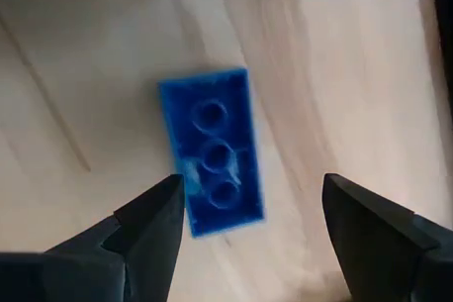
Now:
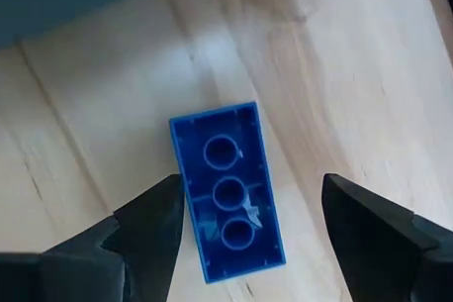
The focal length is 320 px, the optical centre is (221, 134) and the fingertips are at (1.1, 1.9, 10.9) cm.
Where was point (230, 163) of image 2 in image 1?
[219, 128]
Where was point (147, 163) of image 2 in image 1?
[131, 122]
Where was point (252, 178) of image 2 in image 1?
[239, 143]
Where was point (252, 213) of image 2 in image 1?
[238, 176]
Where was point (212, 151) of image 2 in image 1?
[201, 115]
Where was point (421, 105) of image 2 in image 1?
[392, 73]
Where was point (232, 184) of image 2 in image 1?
[221, 149]
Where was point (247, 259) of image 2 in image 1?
[230, 217]
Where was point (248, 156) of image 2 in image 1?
[236, 122]
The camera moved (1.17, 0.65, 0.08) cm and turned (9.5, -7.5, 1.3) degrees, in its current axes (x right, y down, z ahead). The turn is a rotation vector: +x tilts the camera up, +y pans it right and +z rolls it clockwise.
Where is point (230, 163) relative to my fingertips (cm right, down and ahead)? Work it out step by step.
In image 1: (219, 128)
Lens distortion: small
Without the rotation = (219, 128) rotated by (-9.5, 7.5, -1.3) degrees = (262, 181)
Shift in x = 262 - 230 = 32 px
Pixels from centre = 262 - 221 = 41 px
Depth = (focal length * move right - pixels from centre * move ahead) / shift = (320 * 1.17 - 41 * 0.08) / 32 = (374.4 - 3.28) / 32 = 371.12 / 32 = 11.6 cm
Right of the camera = (x - centre x) * depth / focal length = (230 - 221) * 11.6 / 320 = 0.3 cm
Down from the camera = (y - centre y) * depth / focal length = (163 - 134) * 11.6 / 320 = 1.1 cm
Offset = (right, down, depth) - fingertips = (0.3, 1.1, 11.6) - (1.1, 1.9, 10.9) = (-0.8, -0.8, 0.7) cm
If I closed now, would that point be between the fingertips? maybe
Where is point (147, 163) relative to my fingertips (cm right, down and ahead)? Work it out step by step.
In image 1: (131, 122)
Lens distortion: small
Without the rotation = (131, 122) rotated by (-9.5, 7.5, -1.3) degrees = (175, 177)
Shift in x = 175 - 147 = 28 px
Pixels from centre = 175 - 221 = -46 px
Depth = (focal length * move right - pixels from centre * move ahead) / shift = (320 * 1.17 - (-46) * 0.08) / 28 = (374.4 - (-3.68)) / 28 = 378.08 / 28 = 13.5 cm
Right of the camera = (x - centre x) * depth / focal length = (147 - 221) * 13.5 / 320 = -3.1 cm
Down from the camera = (y - centre y) * depth / focal length = (163 - 134) * 13.5 / 320 = 1.2 cm
Offset = (right, down, depth) - fingertips = (-3.1, 1.2, 13.5) - (1.1, 1.9, 10.9) = (-4.2, -0.7, 2.6) cm
If I closed now, would that point be between the fingertips? no
